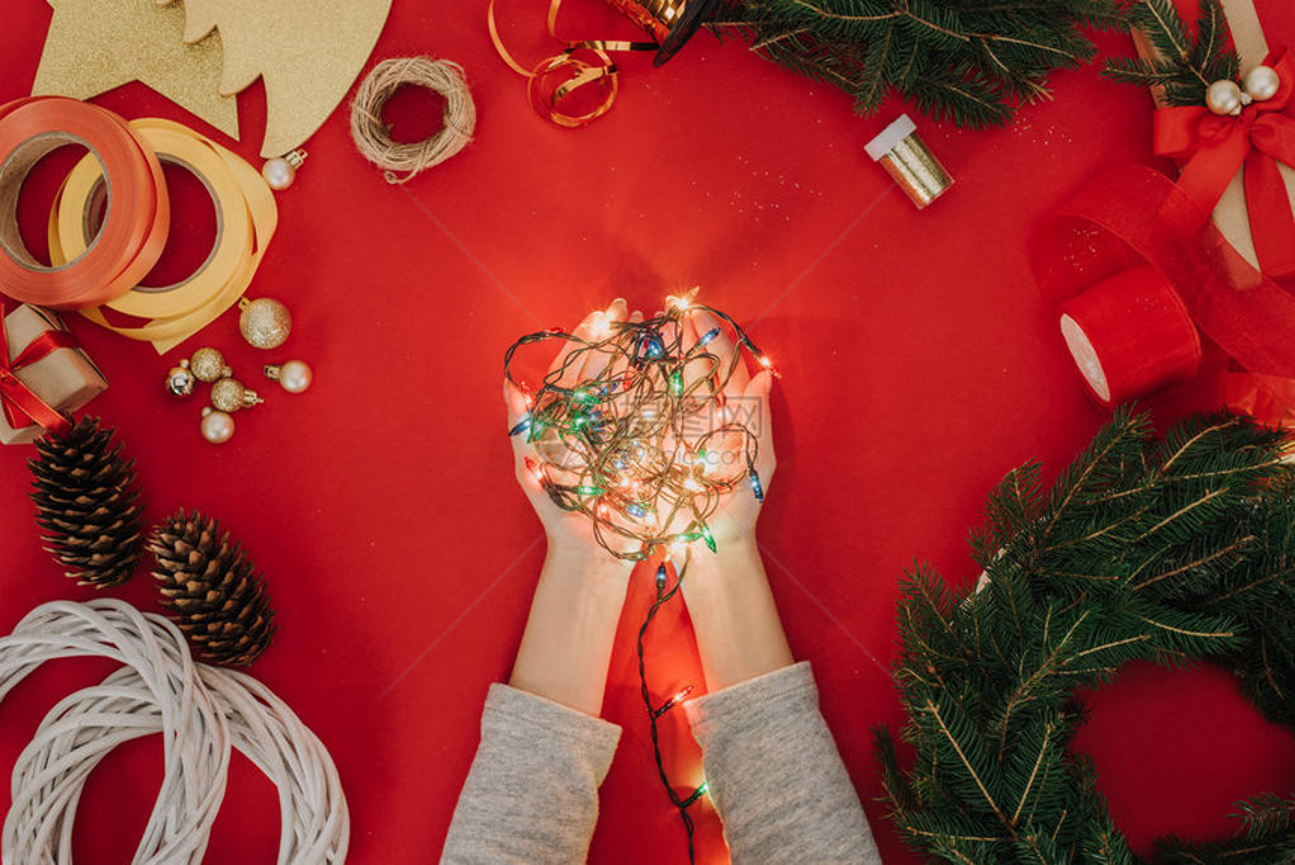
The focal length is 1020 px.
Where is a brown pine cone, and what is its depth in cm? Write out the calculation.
Location: (211, 589)
Edge pixels: (170, 517), (253, 660)
Size in pixels = √((253 − 170)² + (660 − 517)²) = 165 px
Actual size ≈ 9.7 cm
Distance from the camera = focal length × actual size / size in pixels = 1020 × 9.7 / 165 = 60.0 cm
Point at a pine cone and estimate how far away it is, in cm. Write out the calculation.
Location: (88, 504)
Edge pixels: (73, 428), (107, 586)
Size in pixels = √((107 − 73)² + (586 − 428)²) = 162 px
Actual size ≈ 9.6 cm
Distance from the camera = focal length × actual size / size in pixels = 1020 × 9.6 / 162 = 60.4 cm
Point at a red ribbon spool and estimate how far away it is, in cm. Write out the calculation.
Location: (1127, 345)
Edge pixels: (1060, 314), (1199, 357)
Size in pixels = √((1199 − 1060)² + (357 − 314)²) = 145 px
Actual size ≈ 8.6 cm
Distance from the camera = focal length × actual size / size in pixels = 1020 × 8.6 / 145 = 60.5 cm
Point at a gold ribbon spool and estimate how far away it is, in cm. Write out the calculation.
Location: (219, 265)
Edge pixels: (83, 311), (264, 181)
Size in pixels = √((264 − 83)² + (311 − 181)²) = 223 px
Actual size ≈ 14.0 cm
Distance from the camera = focal length × actual size / size in pixels = 1020 × 14.0 / 223 = 64.0 cm
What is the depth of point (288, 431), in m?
0.658
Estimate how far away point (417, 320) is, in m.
0.659
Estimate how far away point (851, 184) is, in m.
0.661
